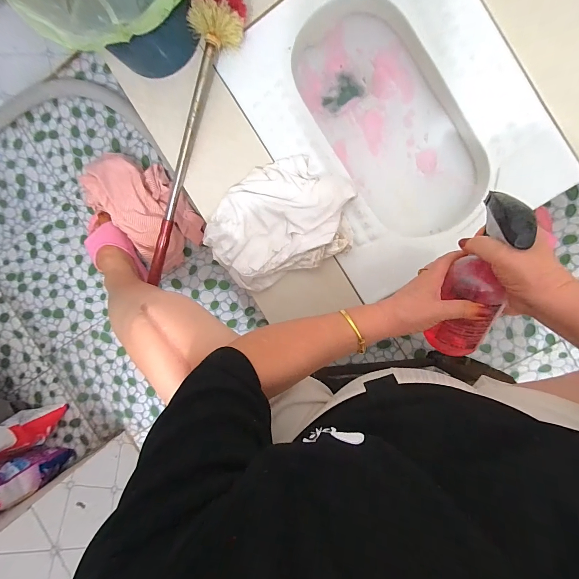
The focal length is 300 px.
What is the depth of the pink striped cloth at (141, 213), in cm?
69.7
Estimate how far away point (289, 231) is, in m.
0.555
